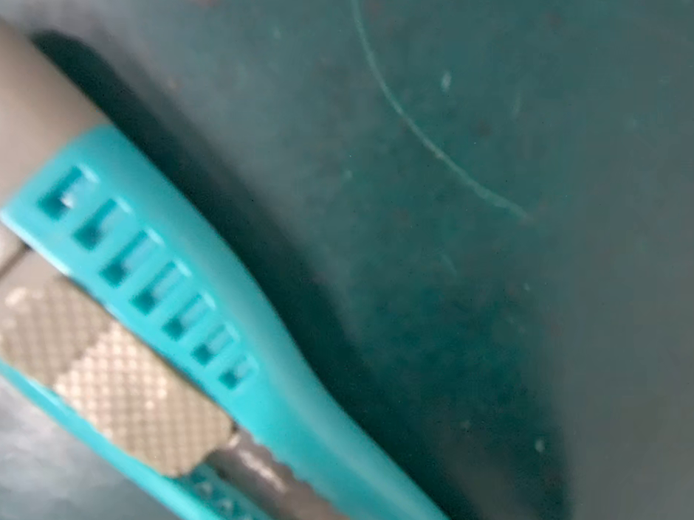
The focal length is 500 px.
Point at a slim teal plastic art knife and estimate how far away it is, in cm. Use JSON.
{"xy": [63, 256], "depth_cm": 6.3}
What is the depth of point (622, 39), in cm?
7.4
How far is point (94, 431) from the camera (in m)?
0.071
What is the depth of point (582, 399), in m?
0.091
